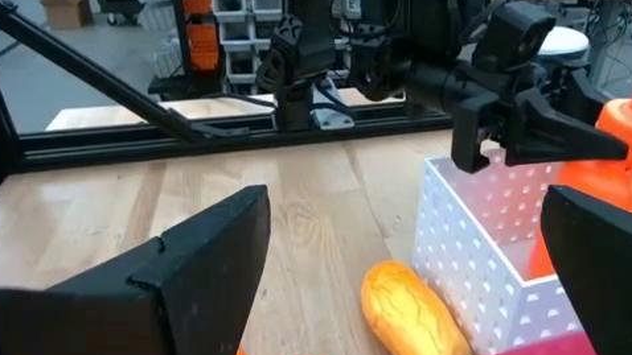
Operator: lateral offset of the orange bottle near (627, 182) from the gripper fingers? (in millimeters) Roughly is fine.
Robot: right by 173
Operator: What's the along-axis gap between the gripper tips and the orange bottle near (627, 182)? (in millimeters) Roughly is fine. Leave out the unit.
Robot: 168
